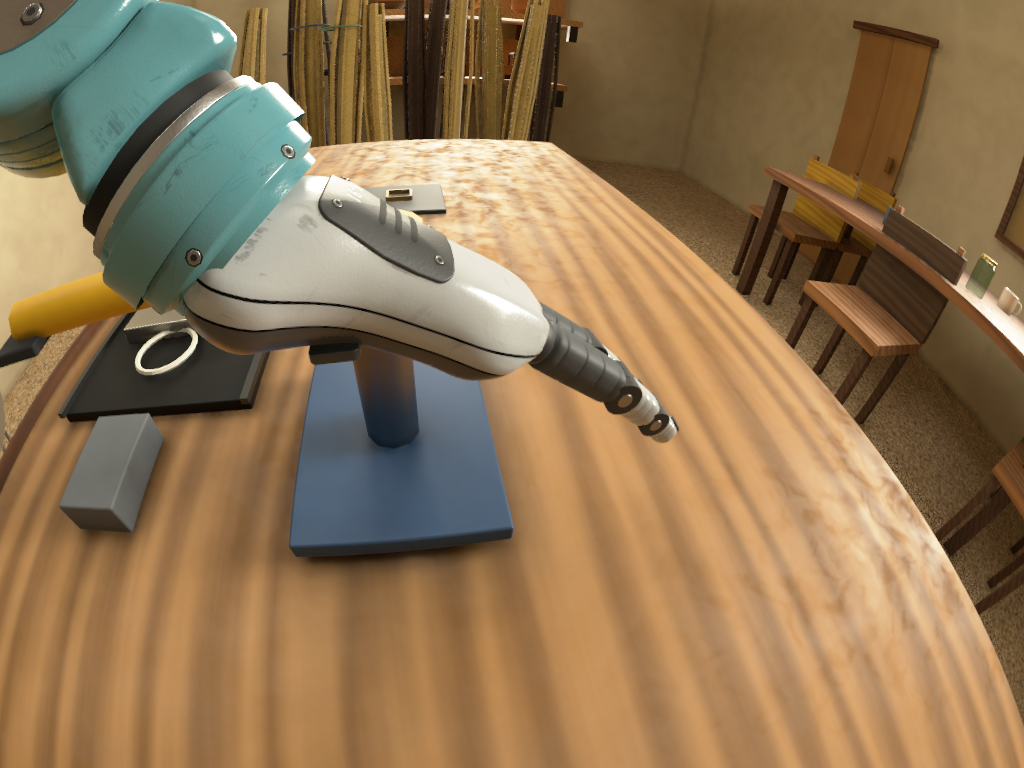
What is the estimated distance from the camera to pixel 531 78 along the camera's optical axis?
2.423 meters

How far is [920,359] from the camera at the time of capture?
7.147 feet

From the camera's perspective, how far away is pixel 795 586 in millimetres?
231

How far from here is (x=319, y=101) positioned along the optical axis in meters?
2.484

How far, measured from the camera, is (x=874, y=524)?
0.872 ft

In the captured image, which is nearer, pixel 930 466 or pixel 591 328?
pixel 591 328

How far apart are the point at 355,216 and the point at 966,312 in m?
1.955

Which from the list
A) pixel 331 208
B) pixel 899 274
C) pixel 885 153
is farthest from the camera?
pixel 885 153

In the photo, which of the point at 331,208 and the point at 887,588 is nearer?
the point at 331,208

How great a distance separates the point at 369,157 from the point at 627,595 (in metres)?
1.061

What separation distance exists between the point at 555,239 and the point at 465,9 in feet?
9.229

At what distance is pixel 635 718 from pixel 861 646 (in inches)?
6.86

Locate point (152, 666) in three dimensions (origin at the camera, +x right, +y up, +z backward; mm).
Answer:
(-207, -162, -152)

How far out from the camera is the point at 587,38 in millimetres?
3681

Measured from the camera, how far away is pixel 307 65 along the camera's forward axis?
2.277 meters

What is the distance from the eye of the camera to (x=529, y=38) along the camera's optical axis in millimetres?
2229

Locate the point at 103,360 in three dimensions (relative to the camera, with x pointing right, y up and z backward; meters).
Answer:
(-0.426, 0.025, -0.314)

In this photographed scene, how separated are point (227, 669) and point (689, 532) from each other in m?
0.295

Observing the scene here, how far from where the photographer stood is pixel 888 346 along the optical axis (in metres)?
1.194

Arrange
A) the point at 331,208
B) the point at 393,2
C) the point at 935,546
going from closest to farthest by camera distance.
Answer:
the point at 331,208 → the point at 935,546 → the point at 393,2

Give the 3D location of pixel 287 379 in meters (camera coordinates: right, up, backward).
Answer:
(-0.191, 0.004, -0.339)

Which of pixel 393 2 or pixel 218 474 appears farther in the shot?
pixel 393 2

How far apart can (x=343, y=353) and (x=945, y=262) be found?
6.819ft
